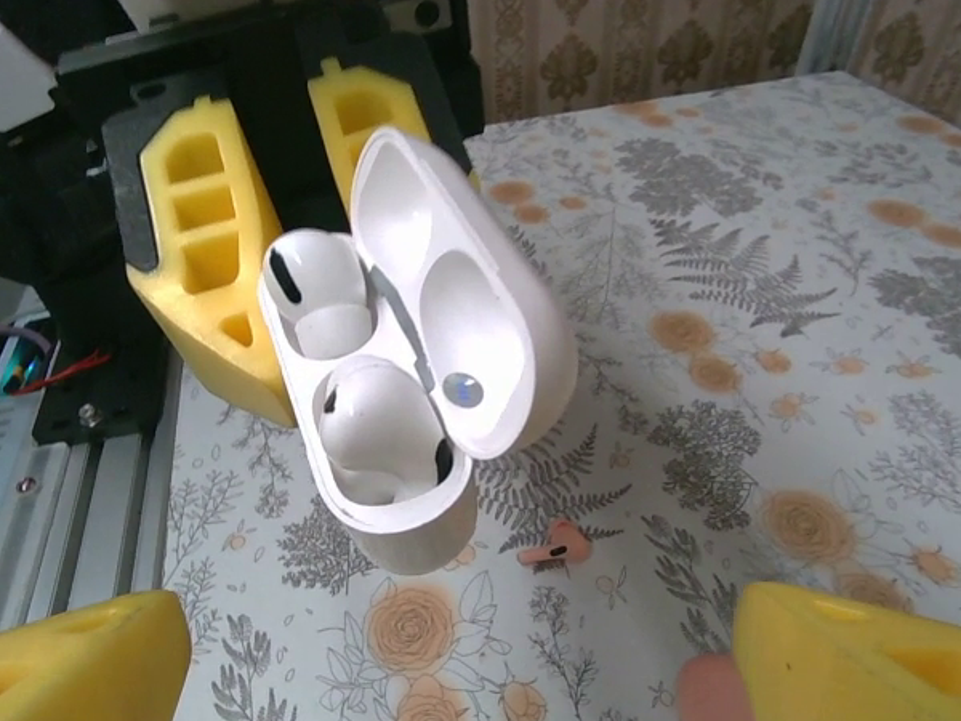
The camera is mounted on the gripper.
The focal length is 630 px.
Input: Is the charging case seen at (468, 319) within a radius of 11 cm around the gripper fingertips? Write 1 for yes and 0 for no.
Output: 1
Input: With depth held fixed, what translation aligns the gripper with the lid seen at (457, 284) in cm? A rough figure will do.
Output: 0 cm to the left / 5 cm up.
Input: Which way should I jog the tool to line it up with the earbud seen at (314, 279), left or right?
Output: Left.
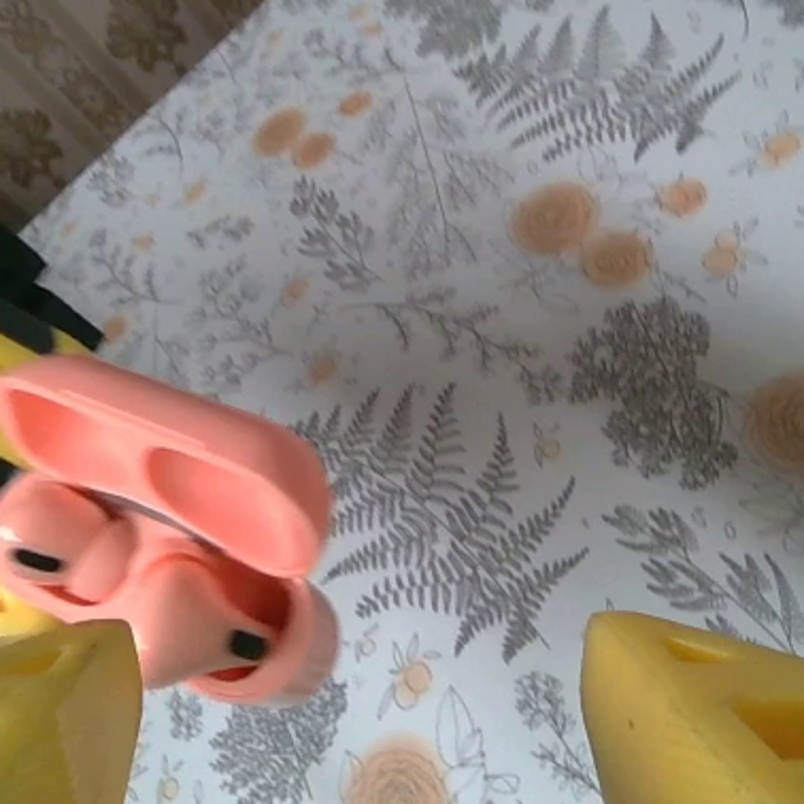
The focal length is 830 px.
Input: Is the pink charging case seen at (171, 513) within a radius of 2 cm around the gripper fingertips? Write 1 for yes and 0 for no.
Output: 0
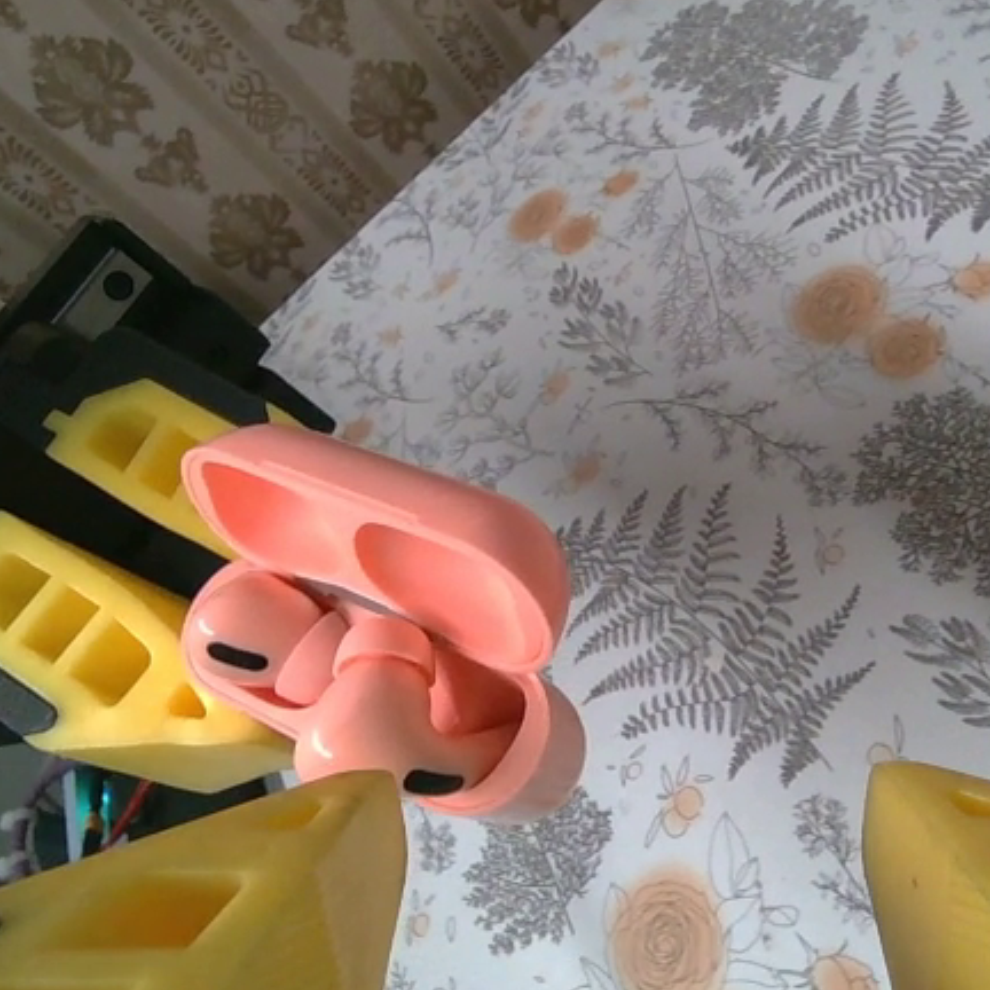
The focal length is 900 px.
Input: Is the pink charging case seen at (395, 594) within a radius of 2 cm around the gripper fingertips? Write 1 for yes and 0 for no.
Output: 0
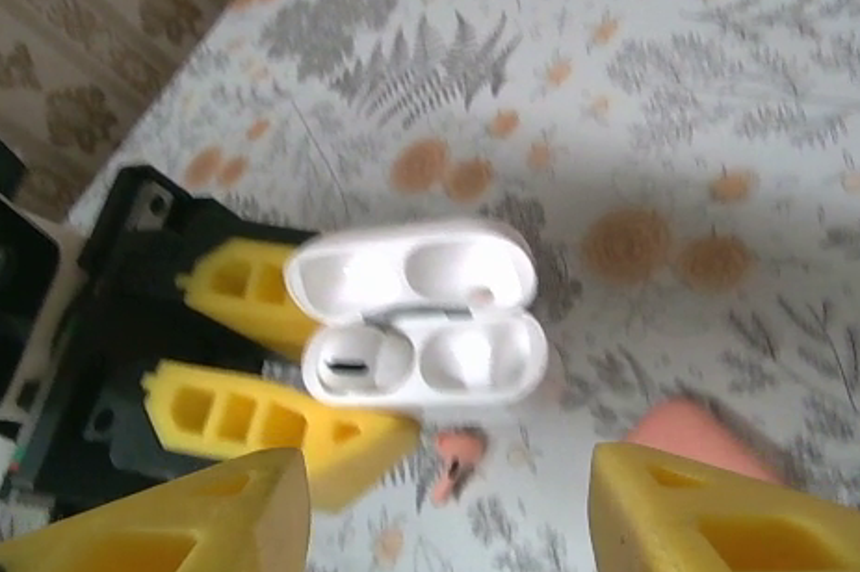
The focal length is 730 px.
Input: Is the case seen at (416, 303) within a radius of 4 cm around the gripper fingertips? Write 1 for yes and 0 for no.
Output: 0
